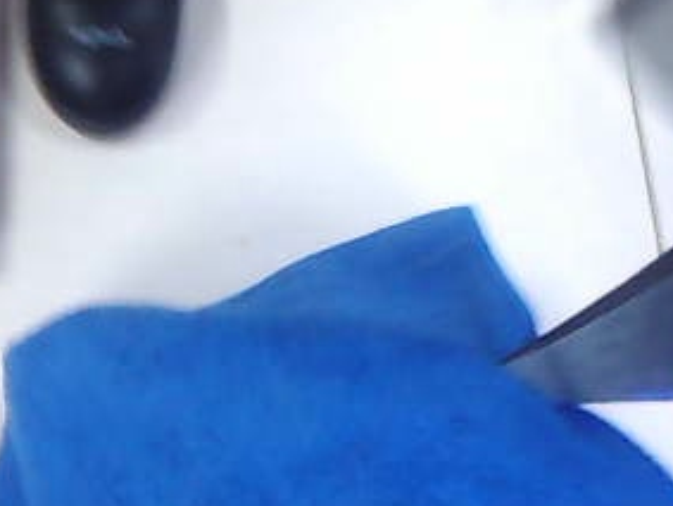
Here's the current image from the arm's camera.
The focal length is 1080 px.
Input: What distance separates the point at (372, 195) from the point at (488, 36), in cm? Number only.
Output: 9.4
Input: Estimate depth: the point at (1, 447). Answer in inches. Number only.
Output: 15.8
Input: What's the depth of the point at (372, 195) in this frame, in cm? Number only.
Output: 44.9
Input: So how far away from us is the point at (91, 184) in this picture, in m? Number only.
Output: 0.435
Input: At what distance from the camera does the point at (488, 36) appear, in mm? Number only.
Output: 476
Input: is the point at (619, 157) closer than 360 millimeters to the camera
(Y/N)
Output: N
